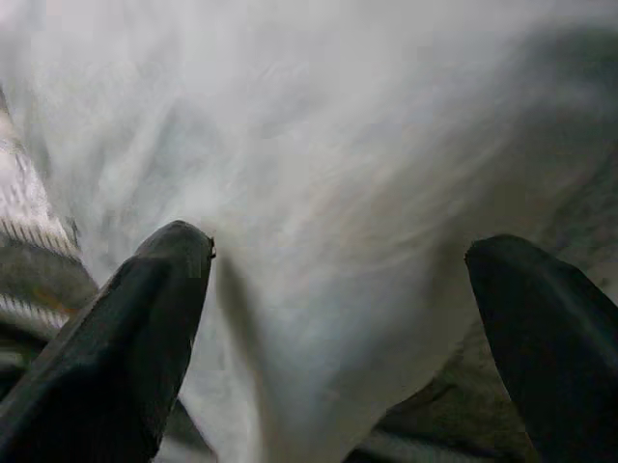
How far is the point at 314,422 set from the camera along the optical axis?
108mm

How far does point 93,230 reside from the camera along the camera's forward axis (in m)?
0.144

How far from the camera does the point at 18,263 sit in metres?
0.261

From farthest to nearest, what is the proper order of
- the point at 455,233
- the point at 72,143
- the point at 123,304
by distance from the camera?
the point at 72,143 > the point at 455,233 > the point at 123,304

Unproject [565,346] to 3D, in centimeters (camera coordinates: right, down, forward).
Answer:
(4.3, 2.0, 6.6)

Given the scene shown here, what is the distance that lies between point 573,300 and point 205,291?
0.240ft

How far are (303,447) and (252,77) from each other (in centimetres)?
10.3

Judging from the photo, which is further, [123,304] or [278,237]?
[278,237]

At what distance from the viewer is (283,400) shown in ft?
0.355

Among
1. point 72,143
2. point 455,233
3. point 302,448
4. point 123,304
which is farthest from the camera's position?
point 72,143

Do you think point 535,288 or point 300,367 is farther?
point 300,367

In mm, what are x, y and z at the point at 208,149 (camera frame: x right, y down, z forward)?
(-27, -21, 106)

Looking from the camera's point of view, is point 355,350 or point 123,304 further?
point 355,350

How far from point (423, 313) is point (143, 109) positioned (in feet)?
0.324

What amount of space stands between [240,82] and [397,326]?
0.242ft

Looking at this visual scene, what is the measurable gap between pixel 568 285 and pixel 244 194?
0.236ft

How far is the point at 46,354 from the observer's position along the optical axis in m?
0.058

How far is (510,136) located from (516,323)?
0.039 m

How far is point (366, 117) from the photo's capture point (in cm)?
8.8

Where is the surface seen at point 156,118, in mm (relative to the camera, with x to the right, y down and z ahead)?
(-44, -32, 115)

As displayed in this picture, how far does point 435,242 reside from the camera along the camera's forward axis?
93 mm

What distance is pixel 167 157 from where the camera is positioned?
0.114 meters

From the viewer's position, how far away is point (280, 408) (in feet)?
0.362
